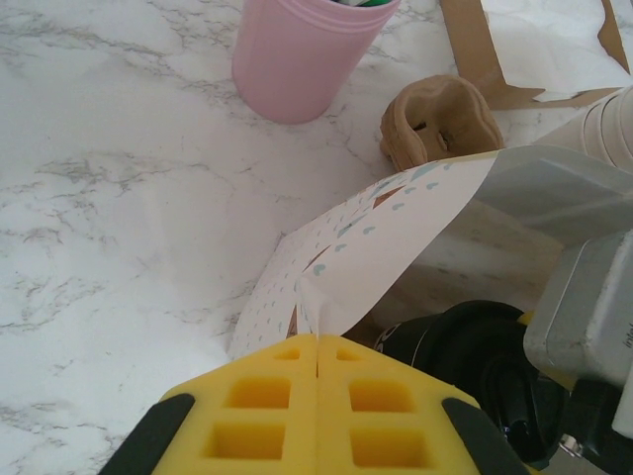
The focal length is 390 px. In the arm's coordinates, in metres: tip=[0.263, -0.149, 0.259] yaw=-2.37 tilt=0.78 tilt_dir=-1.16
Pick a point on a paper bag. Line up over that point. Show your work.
Paper bag: at (341, 257)
Going straight down, the gripper lands at: (224, 329)
Gap right in the picture ≈ 0.017 m
Gap up in the picture ≈ 0.030 m
Picture right, in the arm's axes = (cos(yaw), sin(yaw)) = (cos(-2.37), sin(-2.37)) = (-0.717, -0.697)
Picture up, in the arm's axes = (-sin(yaw), cos(yaw)) = (0.697, -0.717)
Move = gap right * picture right + gap up * picture up = 0.017 * (-0.717, -0.697) + 0.030 * (0.697, -0.717) = (0.009, -0.033) m
Target = tip + move = (0.263, -0.149) + (0.009, -0.033) = (0.272, -0.182) m
Distance to move = sqrt(0.009^2 + (-0.033)^2) = 0.034 m
Already lined up (within 0.02 m)? 0.034 >= 0.02, so no
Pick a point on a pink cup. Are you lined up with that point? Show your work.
Pink cup: at (300, 48)
Going straight down, the gripper lands at: (224, 329)
Gap right in the picture ≈ 0.031 m
Gap up in the picture ≈ 0.196 m
Picture right, in the arm's axes = (cos(yaw), sin(yaw)) = (cos(-2.37), sin(-2.37)) = (-0.717, -0.697)
Picture up, in the arm's axes = (-sin(yaw), cos(yaw)) = (0.697, -0.717)
Move = gap right * picture right + gap up * picture up = 0.031 * (-0.717, -0.697) + 0.196 * (0.697, -0.717) = (0.114, -0.162) m
Target = tip + move = (0.263, -0.149) + (0.114, -0.162) = (0.377, -0.311) m
Distance to move = sqrt(0.114^2 + (-0.162)^2) = 0.198 m
Lined up (within 0.02 m)? 0.198 >= 0.02, so no
